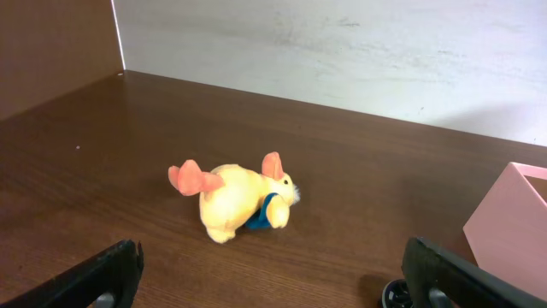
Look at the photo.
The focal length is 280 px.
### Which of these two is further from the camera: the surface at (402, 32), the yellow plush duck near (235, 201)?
My answer is the surface at (402, 32).

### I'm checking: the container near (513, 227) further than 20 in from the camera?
No.

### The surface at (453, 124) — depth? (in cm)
Somewhere near 57.4 cm.

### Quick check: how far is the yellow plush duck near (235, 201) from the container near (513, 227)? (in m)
~0.263 m

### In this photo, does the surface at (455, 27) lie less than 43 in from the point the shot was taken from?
Yes.

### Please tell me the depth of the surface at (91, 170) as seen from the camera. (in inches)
The camera is 14.6 in from the surface at (91, 170).

